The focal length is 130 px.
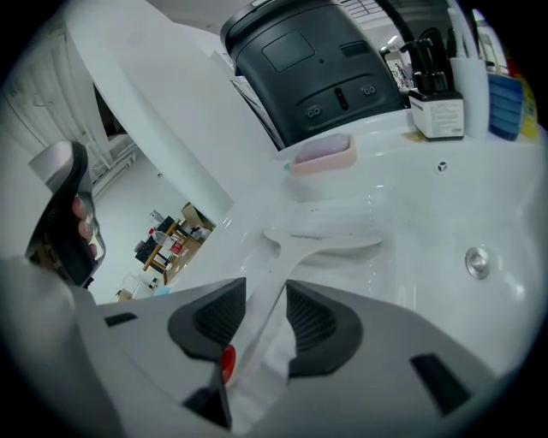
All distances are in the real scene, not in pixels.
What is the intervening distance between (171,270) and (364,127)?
920mm

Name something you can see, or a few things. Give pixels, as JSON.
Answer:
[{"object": "squeegee", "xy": [322, 238]}]

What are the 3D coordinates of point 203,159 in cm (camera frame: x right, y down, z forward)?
(-12.2, -10.6, 21.4)

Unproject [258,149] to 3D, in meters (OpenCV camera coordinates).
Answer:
(-0.029, -0.179, 0.320)

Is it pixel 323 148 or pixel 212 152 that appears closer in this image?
pixel 323 148

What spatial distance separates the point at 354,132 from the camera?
19.0 cm

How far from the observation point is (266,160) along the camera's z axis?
13.49 inches

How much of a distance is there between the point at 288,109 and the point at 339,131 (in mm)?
316

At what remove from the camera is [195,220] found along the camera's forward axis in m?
1.243

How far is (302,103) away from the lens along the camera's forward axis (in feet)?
1.232

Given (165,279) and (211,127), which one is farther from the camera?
(165,279)

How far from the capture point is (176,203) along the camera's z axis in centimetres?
278.9

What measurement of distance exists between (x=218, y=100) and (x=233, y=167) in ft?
0.572

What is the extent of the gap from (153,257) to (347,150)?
3.213 feet

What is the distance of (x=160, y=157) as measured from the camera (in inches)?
9.62

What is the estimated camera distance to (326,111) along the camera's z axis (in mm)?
372

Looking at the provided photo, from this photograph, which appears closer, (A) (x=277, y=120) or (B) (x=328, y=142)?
(B) (x=328, y=142)

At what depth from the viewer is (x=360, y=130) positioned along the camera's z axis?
0.604 feet
